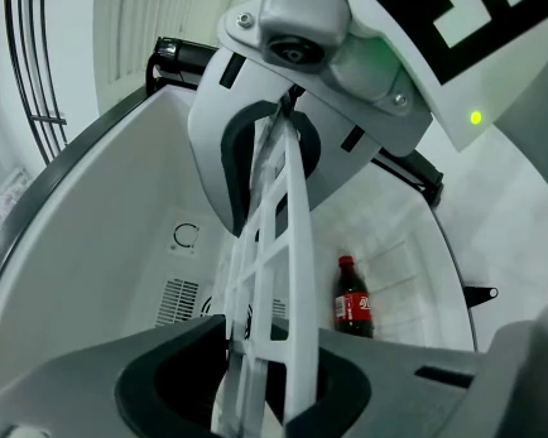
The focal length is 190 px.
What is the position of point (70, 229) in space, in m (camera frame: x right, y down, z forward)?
(-0.118, 0.005, 0.074)

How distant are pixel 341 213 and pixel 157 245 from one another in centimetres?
31.3

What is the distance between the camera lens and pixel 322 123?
90mm

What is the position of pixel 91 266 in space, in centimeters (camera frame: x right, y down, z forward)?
(-13.5, 3.6, 10.1)

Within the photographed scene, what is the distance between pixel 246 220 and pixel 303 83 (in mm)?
88

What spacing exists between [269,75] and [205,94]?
3.2 centimetres

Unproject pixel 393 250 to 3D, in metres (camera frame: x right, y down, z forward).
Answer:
(0.213, 0.054, 0.318)

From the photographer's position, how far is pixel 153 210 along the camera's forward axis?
8.63 inches

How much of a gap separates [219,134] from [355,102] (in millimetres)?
68

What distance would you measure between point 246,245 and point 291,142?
66 millimetres

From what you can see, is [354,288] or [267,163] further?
[354,288]

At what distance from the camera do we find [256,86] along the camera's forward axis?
0.256ft

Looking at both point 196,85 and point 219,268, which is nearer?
point 196,85

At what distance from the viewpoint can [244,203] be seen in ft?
0.411

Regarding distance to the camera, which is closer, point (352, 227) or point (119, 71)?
point (352, 227)

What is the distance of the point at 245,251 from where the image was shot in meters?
0.116

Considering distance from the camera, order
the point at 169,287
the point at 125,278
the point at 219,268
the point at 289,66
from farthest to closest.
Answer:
the point at 219,268 → the point at 169,287 → the point at 125,278 → the point at 289,66

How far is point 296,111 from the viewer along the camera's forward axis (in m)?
0.088

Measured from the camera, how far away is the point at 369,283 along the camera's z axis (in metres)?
0.342

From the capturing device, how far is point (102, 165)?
97 mm

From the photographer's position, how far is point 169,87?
0.168m

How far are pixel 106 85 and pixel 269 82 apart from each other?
230.6 centimetres

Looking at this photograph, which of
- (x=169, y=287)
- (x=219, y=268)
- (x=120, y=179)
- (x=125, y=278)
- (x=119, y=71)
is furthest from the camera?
(x=119, y=71)
